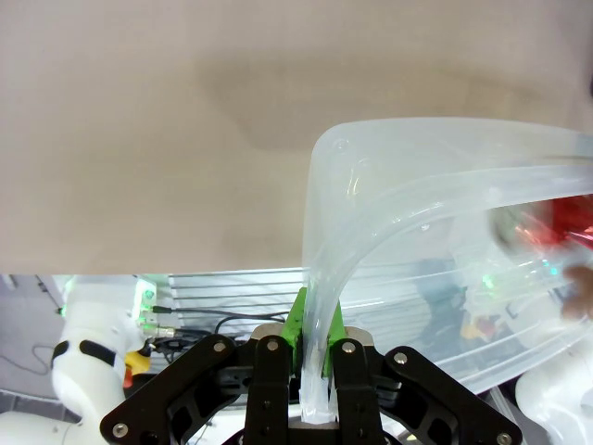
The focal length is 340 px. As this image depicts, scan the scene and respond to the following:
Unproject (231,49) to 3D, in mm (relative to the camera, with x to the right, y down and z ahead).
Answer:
(-55, -150, 253)

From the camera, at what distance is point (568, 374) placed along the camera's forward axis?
426 millimetres

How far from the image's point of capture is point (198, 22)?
0.768 ft

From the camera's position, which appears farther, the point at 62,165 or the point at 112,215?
the point at 112,215

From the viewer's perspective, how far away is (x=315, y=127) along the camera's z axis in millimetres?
311

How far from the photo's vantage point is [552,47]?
0.917ft

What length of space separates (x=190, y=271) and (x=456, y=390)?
0.352m

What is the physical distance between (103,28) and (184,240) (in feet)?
0.782

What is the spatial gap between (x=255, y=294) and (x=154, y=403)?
569mm

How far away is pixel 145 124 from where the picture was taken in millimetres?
278

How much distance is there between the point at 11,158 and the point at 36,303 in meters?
1.738

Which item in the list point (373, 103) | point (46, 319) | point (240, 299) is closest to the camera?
point (373, 103)

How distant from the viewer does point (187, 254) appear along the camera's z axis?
37.5 centimetres

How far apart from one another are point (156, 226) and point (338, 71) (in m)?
0.245

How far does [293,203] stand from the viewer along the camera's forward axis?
0.359 meters

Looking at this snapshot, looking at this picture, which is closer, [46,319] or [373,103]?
[373,103]

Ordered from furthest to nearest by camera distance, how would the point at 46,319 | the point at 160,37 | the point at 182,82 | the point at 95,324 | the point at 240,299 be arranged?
the point at 46,319 > the point at 240,299 > the point at 95,324 > the point at 182,82 > the point at 160,37

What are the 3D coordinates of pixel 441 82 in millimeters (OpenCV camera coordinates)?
(147, -147, 299)

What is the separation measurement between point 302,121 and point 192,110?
10.2 centimetres

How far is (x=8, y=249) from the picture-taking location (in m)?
0.320

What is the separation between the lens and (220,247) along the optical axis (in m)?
0.378

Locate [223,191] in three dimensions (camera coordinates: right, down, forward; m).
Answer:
(-0.074, -0.037, 0.335)

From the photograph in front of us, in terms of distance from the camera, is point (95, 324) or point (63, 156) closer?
point (63, 156)
